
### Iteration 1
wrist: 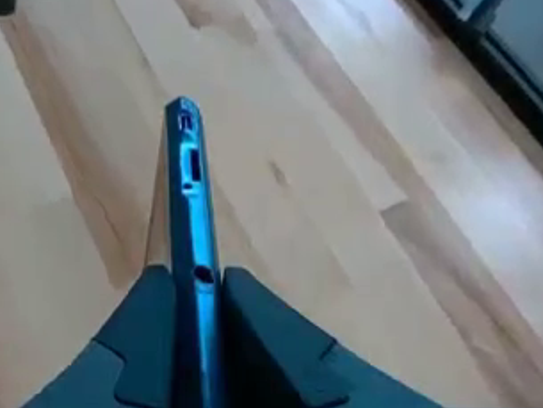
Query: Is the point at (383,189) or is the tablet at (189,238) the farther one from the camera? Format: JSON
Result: {"result": "point at (383,189)"}

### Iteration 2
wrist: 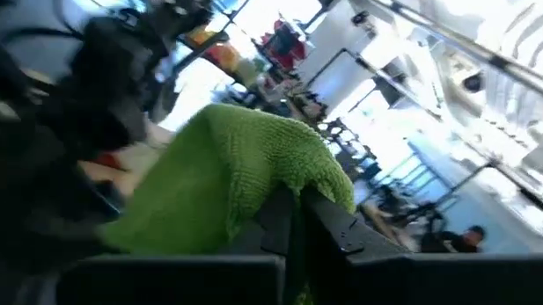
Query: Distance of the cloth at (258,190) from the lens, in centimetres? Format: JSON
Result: {"result_cm": 9.6}
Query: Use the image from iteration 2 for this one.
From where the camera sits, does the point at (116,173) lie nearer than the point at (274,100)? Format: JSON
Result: {"result": true}
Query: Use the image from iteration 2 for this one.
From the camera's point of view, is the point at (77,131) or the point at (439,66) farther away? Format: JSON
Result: {"result": "point at (439,66)"}
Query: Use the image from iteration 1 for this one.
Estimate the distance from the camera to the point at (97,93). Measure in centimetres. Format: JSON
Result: {"result_cm": 40.7}
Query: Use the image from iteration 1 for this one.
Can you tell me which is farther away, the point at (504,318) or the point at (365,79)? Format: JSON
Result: {"result": "point at (365,79)"}
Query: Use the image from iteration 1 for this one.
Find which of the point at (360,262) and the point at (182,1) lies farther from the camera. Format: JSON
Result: {"result": "point at (182,1)"}
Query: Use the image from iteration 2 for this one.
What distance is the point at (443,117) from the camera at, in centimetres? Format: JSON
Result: {"result_cm": 354.9}
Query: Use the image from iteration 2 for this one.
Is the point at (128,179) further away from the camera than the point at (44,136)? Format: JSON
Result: {"result": true}
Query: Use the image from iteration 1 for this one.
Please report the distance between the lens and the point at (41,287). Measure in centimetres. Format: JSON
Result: {"result_cm": 33.5}
